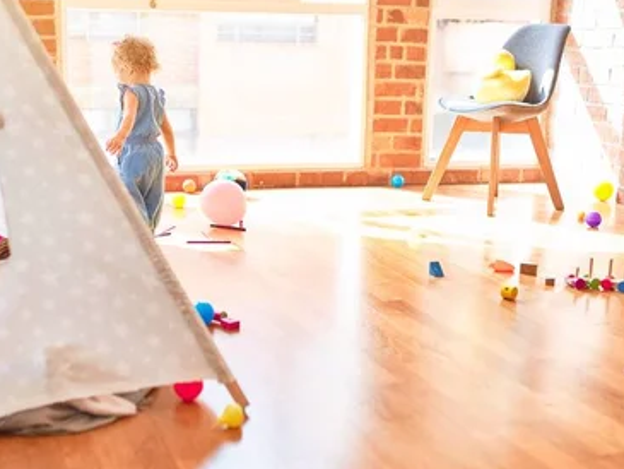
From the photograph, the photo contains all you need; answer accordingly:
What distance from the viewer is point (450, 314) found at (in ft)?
9.15

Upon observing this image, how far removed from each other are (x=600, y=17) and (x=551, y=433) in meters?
3.71

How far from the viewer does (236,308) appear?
109 inches

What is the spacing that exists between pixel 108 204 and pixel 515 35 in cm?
341

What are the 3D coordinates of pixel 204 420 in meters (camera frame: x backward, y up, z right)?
(-1.94, -0.38, -0.22)

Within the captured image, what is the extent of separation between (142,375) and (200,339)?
0.14 metres

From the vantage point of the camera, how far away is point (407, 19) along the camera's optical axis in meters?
5.26

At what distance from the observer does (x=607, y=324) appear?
9.04 ft

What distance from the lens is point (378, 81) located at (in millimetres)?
5273

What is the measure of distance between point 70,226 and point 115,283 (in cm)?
14

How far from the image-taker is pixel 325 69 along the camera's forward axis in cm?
532

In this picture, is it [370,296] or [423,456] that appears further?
[370,296]

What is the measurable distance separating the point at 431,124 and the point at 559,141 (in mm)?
739

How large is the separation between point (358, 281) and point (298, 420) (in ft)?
3.98

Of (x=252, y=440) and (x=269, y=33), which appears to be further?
(x=269, y=33)

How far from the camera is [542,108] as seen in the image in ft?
14.7

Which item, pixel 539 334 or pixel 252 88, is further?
pixel 252 88

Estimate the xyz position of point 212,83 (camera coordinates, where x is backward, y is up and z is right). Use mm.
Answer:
(-5145, 813, -533)

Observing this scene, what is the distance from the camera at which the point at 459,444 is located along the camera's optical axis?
1.87 metres

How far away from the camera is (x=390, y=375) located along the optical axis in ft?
7.36

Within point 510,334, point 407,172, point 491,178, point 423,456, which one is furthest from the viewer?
point 407,172

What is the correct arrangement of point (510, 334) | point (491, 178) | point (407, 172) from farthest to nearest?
point (407, 172), point (491, 178), point (510, 334)

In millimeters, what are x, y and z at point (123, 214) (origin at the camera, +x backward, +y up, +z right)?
(-1856, 38, -367)
